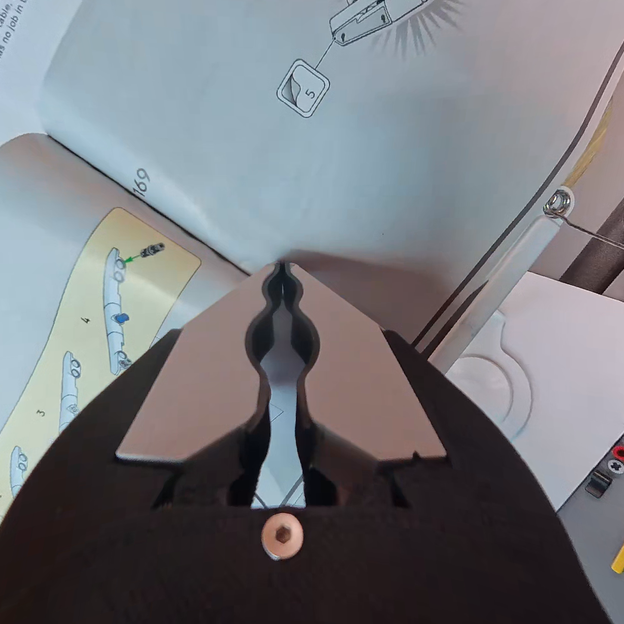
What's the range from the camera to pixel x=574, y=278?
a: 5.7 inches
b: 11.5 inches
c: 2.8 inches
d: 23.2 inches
b
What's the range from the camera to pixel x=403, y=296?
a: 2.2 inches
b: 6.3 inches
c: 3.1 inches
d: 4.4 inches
b
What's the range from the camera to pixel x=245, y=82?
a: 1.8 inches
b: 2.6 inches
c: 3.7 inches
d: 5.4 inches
d
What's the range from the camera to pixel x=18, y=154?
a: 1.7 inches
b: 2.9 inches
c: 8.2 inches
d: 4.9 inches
d
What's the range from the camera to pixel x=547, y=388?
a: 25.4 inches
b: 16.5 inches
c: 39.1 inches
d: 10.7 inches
d
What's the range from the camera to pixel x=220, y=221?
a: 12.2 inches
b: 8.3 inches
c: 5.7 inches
c
